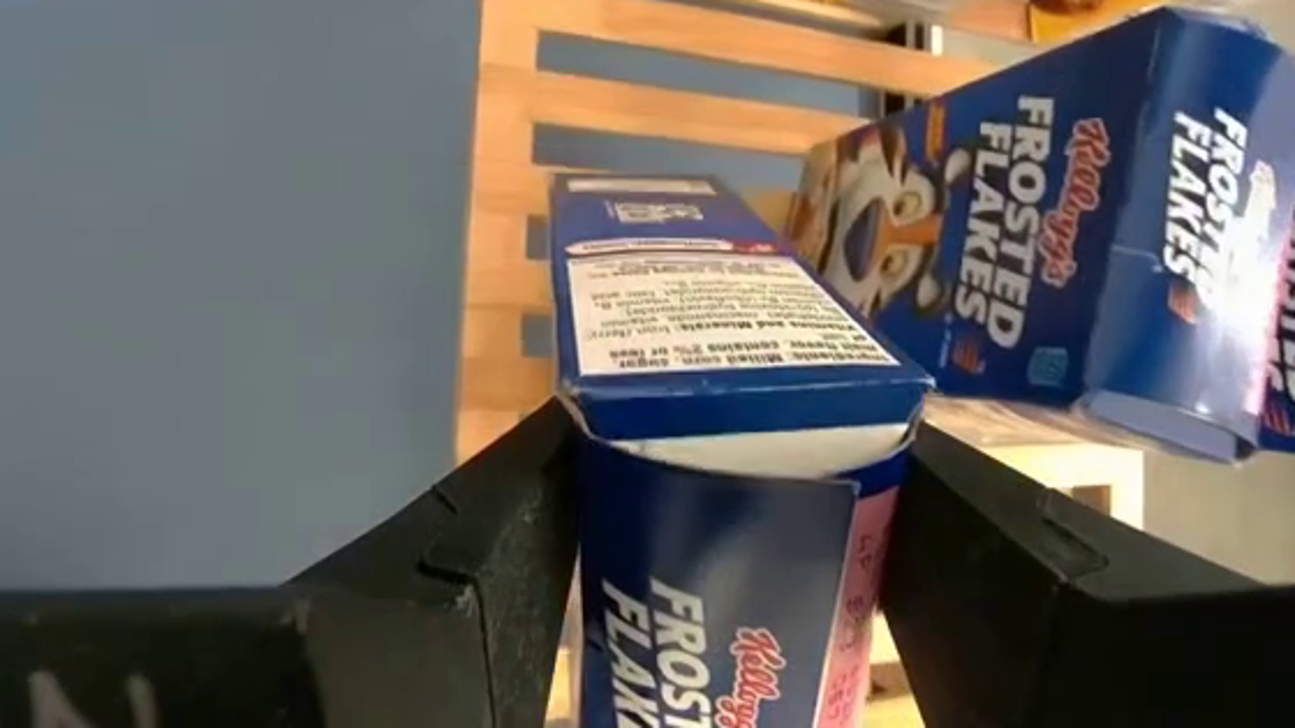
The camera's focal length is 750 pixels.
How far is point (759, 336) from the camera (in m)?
0.090
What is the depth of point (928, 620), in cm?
8.0
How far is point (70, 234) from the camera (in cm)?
31.9
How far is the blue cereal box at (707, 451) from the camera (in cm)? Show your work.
Physical size ~ 3.5 cm
Opposite edges: (581, 451), (905, 451)
Size in pixels = 905 - 581 = 324 px
Distance = focal length * physical size / size in pixels = 750 * 3.5 / 324 = 8.1 cm
